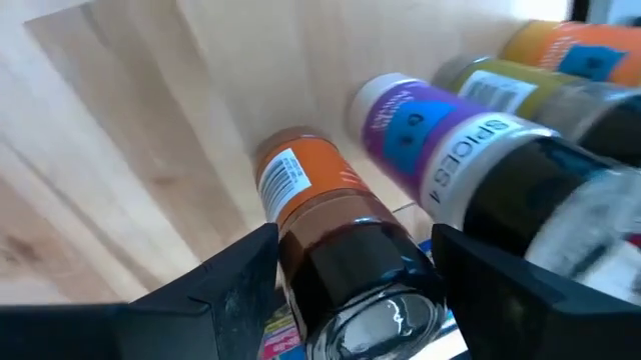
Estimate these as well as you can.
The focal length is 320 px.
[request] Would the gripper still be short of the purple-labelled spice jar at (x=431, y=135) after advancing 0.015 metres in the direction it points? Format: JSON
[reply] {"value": true}
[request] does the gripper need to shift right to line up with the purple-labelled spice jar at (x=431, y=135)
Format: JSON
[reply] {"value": true}
